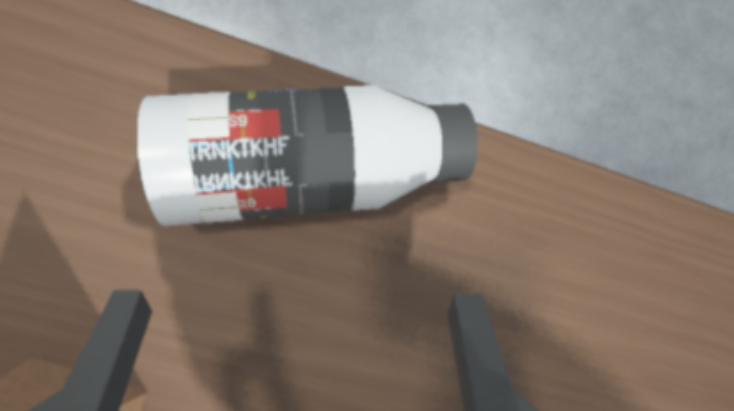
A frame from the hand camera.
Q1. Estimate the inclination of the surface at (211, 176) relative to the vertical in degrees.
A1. 72°.

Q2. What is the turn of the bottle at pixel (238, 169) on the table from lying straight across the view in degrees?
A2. 4°.

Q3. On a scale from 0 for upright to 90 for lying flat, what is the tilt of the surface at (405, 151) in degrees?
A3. 65°.

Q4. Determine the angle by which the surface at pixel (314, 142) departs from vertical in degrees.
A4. 86°.

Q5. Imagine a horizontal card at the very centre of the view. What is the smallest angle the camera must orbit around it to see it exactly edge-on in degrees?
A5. 79°.

